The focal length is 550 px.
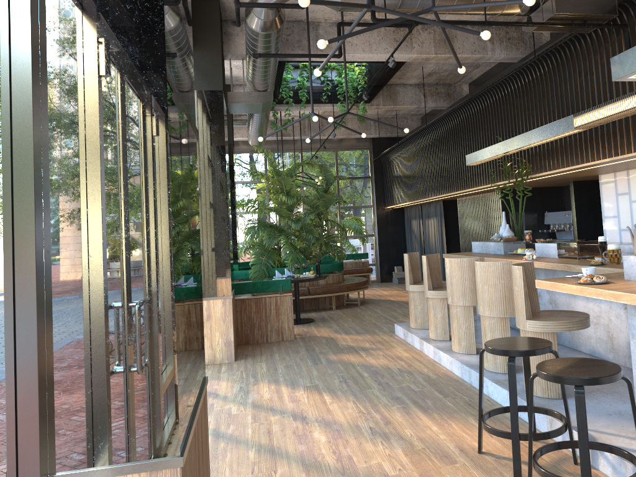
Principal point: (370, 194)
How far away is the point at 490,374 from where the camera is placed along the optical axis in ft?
15.7

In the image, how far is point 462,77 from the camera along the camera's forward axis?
11.3 metres

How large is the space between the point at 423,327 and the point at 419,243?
269 inches

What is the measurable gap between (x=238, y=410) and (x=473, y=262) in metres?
2.60

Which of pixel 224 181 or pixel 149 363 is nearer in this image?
pixel 149 363

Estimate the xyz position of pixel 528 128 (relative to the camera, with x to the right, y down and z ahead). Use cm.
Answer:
(212, -88, 741)

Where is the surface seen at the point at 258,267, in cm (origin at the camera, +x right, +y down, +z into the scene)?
(-210, 137, 1034)

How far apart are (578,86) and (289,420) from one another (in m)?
4.66

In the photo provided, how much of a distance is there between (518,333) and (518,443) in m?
3.42

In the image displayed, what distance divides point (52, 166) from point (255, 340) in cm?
623

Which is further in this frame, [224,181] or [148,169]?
[224,181]

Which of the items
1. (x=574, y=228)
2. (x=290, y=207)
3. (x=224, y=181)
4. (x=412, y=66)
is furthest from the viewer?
(x=290, y=207)

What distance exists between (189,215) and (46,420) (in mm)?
910

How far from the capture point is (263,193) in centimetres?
1488

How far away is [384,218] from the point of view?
15301 millimetres

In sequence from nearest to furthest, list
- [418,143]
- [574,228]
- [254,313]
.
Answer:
1. [254,313]
2. [574,228]
3. [418,143]

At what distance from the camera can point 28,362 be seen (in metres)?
1.62

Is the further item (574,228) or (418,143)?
(418,143)

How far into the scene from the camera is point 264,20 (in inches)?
212

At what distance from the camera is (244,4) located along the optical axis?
462 cm

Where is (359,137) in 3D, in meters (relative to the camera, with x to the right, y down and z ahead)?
(-0.31, -1.54, 14.92)

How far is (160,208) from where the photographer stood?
1796 mm

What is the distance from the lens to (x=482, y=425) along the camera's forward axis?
340cm
